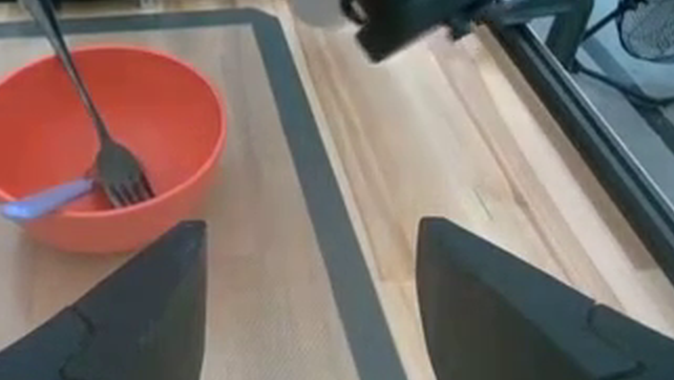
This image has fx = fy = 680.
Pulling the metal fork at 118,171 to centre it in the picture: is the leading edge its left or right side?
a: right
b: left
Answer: a
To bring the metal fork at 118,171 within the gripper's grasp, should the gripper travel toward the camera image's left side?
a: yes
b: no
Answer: a
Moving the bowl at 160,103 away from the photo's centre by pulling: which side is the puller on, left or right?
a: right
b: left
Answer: b
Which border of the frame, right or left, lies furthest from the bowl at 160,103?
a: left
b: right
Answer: b
